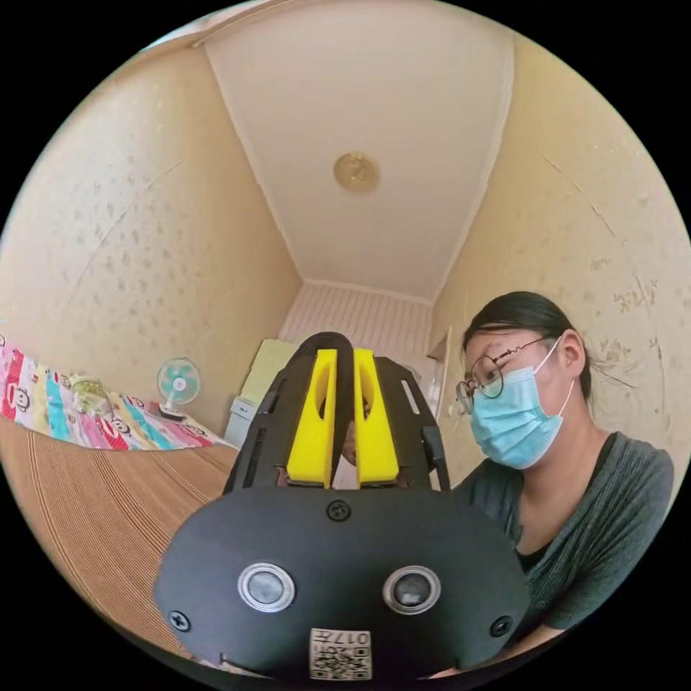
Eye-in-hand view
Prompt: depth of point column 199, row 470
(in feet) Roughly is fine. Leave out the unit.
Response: 3

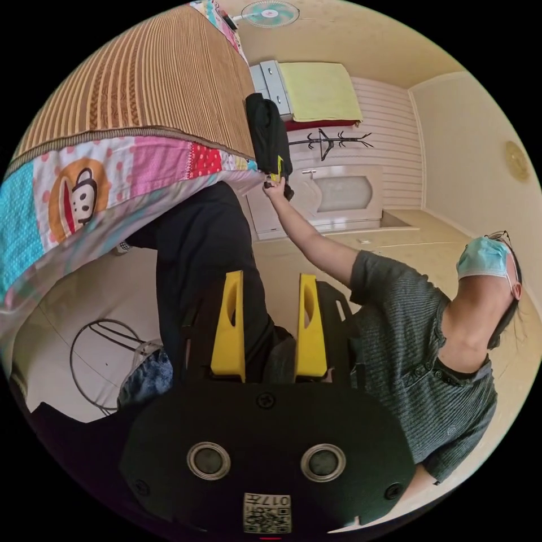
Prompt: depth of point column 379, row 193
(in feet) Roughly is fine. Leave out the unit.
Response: 7

